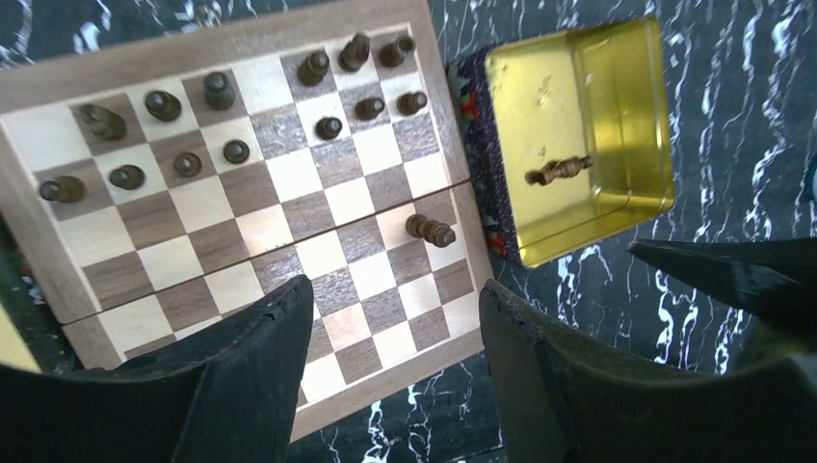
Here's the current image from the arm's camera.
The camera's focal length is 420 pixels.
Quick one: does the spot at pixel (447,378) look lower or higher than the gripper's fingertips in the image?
Lower
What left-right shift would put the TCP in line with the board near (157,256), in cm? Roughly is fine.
Left: 15 centimetres
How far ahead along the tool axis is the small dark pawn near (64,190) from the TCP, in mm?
79 millimetres
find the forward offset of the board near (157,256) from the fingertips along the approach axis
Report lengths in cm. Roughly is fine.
7 centimetres
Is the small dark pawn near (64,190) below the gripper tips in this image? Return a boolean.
False
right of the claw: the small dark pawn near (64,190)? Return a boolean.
False
